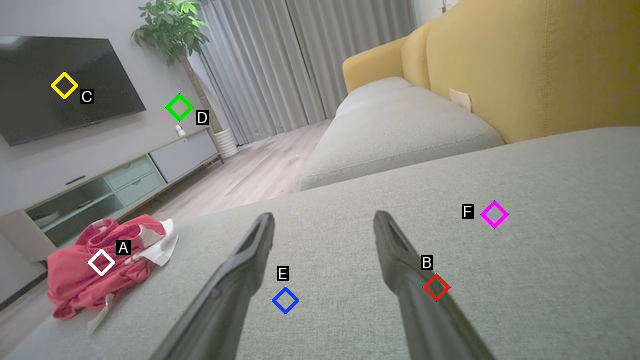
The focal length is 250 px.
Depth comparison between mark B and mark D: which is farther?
mark D

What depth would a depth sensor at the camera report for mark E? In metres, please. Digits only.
0.25

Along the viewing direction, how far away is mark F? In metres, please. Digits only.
0.26

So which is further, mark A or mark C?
mark C

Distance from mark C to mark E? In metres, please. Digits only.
2.87

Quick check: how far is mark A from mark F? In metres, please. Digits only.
0.54

